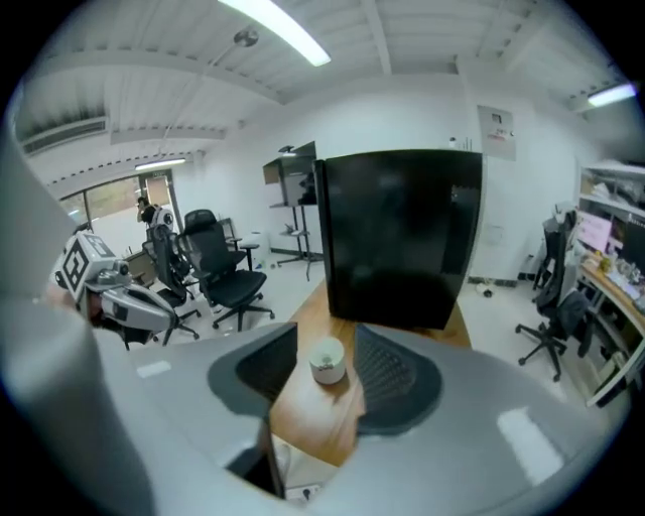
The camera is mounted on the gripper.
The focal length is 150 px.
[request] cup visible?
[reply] yes
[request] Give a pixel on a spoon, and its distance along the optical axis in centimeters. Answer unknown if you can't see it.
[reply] unknown
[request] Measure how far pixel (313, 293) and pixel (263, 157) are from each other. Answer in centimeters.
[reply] The 3D distance between pixel (313, 293) and pixel (263, 157) comes to 281.9 centimeters.
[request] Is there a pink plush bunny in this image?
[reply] no
